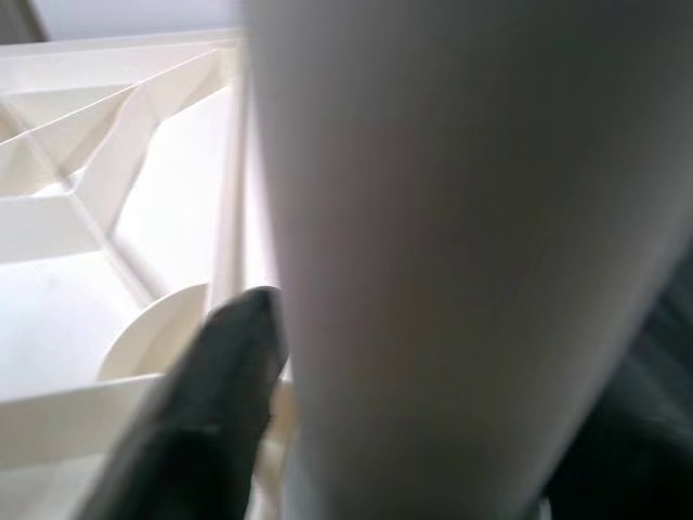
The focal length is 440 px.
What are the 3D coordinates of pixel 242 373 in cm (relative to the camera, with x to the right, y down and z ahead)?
(-1.6, 1.8, 6.6)

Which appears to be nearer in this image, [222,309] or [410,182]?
[410,182]

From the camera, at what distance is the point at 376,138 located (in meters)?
0.061

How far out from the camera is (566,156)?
60 millimetres

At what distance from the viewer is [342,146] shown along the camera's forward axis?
69 millimetres

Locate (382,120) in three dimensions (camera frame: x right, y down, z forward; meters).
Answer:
(0.005, -0.018, 0.060)

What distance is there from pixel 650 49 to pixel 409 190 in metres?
0.051

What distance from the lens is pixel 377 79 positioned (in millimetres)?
61

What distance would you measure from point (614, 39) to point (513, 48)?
2.4 cm

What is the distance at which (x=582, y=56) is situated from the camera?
0.060 metres

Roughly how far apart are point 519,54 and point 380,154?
0.069 ft

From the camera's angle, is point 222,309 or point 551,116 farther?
point 222,309

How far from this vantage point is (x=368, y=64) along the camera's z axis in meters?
0.063

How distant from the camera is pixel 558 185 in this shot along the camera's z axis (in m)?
0.061

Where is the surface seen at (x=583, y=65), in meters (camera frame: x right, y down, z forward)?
(0.032, -0.026, 0.060)

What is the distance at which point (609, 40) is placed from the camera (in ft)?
0.215

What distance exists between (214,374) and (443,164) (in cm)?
4.4

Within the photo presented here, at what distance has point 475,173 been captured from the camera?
2.17 inches

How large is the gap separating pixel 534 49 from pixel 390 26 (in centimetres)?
1.9
